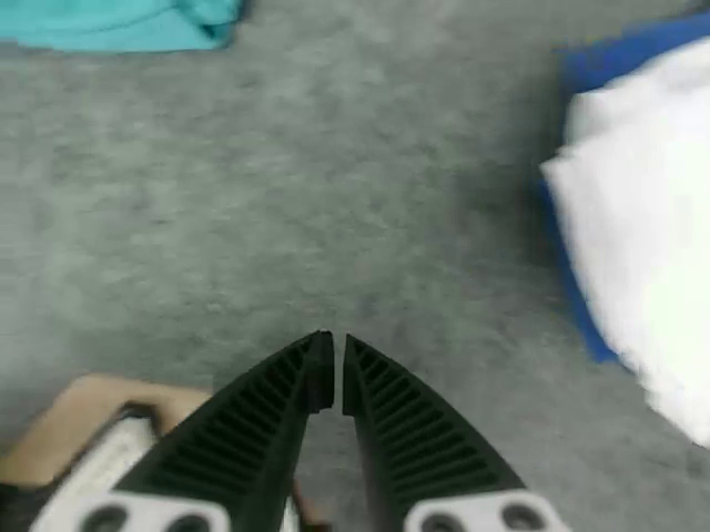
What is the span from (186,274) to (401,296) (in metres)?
0.10

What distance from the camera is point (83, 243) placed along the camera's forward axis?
215mm

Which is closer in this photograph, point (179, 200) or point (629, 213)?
point (629, 213)

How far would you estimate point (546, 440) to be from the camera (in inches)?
10.50

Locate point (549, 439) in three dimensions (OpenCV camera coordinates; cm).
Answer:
(9.8, 9.2, 26.7)

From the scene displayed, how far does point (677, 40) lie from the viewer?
0.21 metres

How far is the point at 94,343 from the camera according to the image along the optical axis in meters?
0.22

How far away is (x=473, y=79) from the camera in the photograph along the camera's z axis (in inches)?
9.09

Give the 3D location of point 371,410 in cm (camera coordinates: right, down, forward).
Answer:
(0.1, 3.0, 10.3)

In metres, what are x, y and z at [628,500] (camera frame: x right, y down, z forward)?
(0.148, 0.132, 0.282)

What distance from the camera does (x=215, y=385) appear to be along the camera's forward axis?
23.4 centimetres

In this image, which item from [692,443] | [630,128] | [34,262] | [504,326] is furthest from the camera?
[692,443]

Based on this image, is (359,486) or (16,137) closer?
(16,137)

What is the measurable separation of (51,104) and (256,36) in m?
0.09

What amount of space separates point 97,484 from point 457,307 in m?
0.18

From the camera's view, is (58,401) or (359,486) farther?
(359,486)

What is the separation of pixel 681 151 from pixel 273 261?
171 mm

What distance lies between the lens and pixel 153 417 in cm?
23.2

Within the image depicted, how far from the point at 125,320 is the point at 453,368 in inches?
6.11

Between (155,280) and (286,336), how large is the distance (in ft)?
0.21

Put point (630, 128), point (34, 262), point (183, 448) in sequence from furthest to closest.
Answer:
point (34, 262) → point (630, 128) → point (183, 448)

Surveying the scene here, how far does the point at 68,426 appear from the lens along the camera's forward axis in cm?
22.9

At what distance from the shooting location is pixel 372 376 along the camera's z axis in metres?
0.12
